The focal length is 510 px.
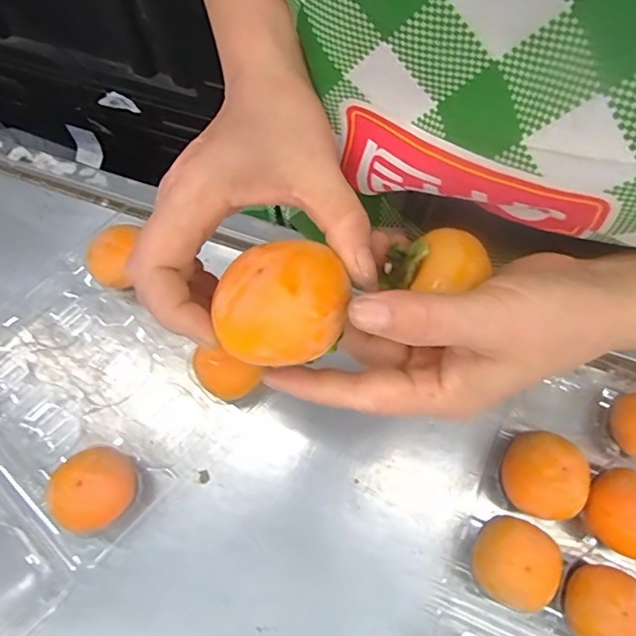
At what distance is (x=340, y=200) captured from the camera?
20.5cm

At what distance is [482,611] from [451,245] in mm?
285

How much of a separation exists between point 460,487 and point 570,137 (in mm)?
290

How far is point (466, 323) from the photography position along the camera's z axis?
179mm

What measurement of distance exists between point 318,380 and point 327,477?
0.20 metres

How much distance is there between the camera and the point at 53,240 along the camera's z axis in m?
0.46

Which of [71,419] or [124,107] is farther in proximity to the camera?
[124,107]

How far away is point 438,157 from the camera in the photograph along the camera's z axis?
209 millimetres

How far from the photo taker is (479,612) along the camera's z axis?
1.160ft

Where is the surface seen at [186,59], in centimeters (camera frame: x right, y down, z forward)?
(-13.1, -25.7, 50.6)

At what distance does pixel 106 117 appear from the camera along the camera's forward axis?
62.4 cm

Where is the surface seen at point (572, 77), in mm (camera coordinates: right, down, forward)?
(85, -81, 165)

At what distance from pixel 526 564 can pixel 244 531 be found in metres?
0.20

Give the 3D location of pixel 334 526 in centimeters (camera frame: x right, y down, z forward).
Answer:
(1.3, 15.7, 38.0)

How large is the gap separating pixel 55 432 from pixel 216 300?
10.98 inches

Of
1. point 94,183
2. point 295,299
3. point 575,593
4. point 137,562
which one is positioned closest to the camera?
point 295,299

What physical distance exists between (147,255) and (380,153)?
0.369 feet

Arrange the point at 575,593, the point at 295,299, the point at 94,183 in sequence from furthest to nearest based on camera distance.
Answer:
the point at 94,183
the point at 575,593
the point at 295,299

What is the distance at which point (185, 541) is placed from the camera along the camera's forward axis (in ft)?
1.25

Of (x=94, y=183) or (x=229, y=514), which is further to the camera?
(x=94, y=183)

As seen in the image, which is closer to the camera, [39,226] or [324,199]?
[324,199]

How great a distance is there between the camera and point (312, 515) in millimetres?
384

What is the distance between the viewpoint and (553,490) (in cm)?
33.5
